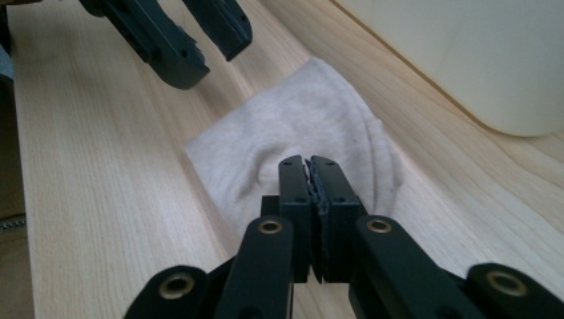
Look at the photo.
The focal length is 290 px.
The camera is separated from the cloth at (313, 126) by 4.3 in.
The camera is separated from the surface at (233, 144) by 4.8 in.
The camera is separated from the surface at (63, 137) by 7.0 in.
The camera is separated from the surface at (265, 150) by 4.4 in.
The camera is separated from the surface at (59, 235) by 5.7 in.
